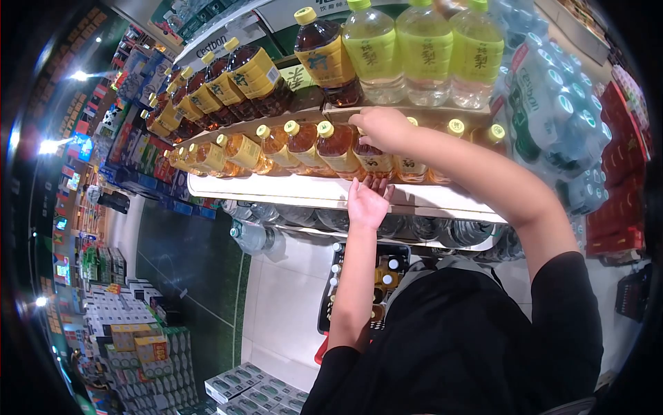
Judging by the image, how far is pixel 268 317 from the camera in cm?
165.1

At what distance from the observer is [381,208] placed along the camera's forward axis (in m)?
0.45

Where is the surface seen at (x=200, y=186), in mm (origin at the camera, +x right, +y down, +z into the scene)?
(-636, -110, 845)

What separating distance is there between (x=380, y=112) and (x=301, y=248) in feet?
4.89

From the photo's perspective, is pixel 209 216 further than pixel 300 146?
Yes

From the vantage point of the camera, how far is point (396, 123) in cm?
29.0

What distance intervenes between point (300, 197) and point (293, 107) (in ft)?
0.91

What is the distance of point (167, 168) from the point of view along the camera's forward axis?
1539 millimetres

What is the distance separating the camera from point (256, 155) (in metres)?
0.61

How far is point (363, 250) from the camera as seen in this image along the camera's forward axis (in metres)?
0.42

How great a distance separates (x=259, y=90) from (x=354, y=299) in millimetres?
470

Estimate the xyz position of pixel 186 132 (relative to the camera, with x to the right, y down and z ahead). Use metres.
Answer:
(-0.524, -0.271, 0.572)

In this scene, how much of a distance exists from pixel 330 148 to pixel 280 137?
0.481 ft

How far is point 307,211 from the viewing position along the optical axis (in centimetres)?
94.4

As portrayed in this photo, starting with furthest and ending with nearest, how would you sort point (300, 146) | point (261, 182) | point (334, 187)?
point (261, 182) → point (334, 187) → point (300, 146)

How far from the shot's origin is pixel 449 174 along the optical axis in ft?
0.85

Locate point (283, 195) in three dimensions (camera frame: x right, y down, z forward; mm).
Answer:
(-169, -46, 663)

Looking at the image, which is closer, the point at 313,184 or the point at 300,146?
the point at 300,146

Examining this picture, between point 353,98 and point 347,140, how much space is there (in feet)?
0.29

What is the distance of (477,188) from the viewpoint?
0.761 feet

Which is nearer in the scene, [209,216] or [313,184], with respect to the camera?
[313,184]

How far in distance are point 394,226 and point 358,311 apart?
0.48 m

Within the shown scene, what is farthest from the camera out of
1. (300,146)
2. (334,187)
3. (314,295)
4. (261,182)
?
(314,295)
